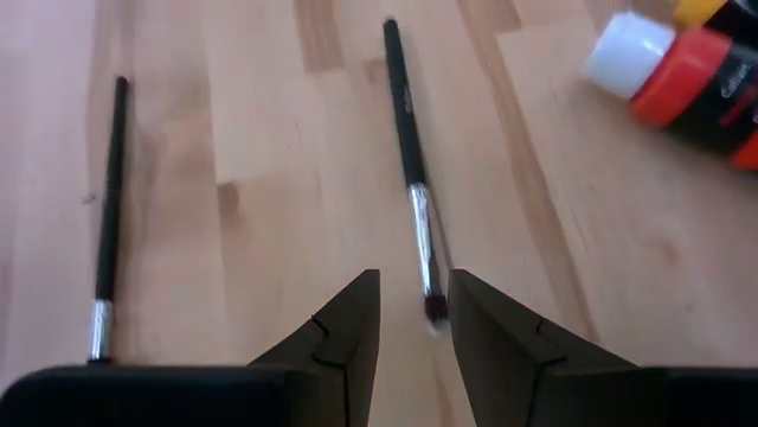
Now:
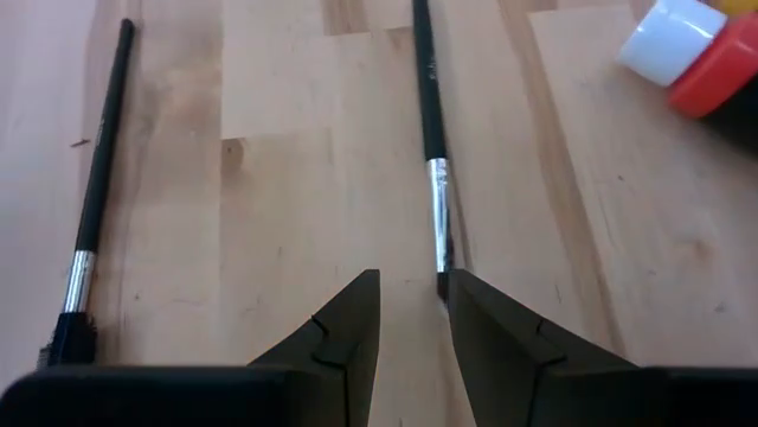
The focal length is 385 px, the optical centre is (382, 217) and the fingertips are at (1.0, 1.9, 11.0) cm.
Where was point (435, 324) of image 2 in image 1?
[425, 340]
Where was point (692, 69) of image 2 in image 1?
[649, 82]
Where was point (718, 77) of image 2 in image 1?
[673, 89]
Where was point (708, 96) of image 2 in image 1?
[667, 107]
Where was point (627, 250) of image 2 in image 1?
[600, 257]
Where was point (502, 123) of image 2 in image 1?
[477, 144]
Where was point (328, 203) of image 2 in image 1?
[319, 236]
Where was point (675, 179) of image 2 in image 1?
[643, 187]
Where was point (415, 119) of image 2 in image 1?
[394, 149]
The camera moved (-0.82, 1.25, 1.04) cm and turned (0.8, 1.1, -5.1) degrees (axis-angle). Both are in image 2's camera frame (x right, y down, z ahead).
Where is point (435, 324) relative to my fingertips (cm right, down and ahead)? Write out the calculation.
Match in image 1: (425, 340)
Lens distortion: small
With the camera's turn undone = (425, 340) rotated by (-0.8, -1.1, 5.1) degrees = (406, 349)
Shift in x = 406 - 435 = -29 px
Pixels from centre = 406 - 382 = 24 px
Depth = (focal length * move right - pixels from centre * move ahead) / shift = (385 * (-0.82) - 24 * 1.04) / (-29) = (-315.7 - 24.96) / (-29) = -340.66 / (-29) = 11.7 cm
Right of the camera = (x - centre x) * depth / focal length = (435 - 382) * 11.7 / 385 = 1.6 cm
Down from the camera = (y - centre y) * depth / focal length = (324 - 217) * 11.7 / 385 = 3.3 cm
Offset = (right, down, depth) - fingertips = (1.6, 3.3, 11.7) - (1.0, 1.9, 11.0) = (0.6, 1.4, 0.7) cm
Between the fingers? maybe
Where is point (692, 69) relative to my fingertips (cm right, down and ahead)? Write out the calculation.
Match in image 1: (649, 82)
Lens distortion: small
With the camera's turn undone = (649, 82) rotated by (-0.8, -1.1, 5.1) degrees = (648, 113)
Shift in x = 648 - 692 = -44 px
Pixels from centre = 648 - 382 = 266 px
Depth = (focal length * move right - pixels from centre * move ahead) / shift = (385 * (-0.82) - 266 * 1.04) / (-44) = (-315.7 - 276.64) / (-44) = -592.34 / (-44) = 13.5 cm
Right of the camera = (x - centre x) * depth / focal length = (692 - 382) * 13.5 / 385 = 10.9 cm
Down from the camera = (y - centre y) * depth / focal length = (69 - 217) * 13.5 / 385 = -5.2 cm
Offset = (right, down, depth) - fingertips = (10.9, -5.2, 13.5) - (1.0, 1.9, 11.0) = (9.9, -7.1, 2.5) cm
Between the fingers? no
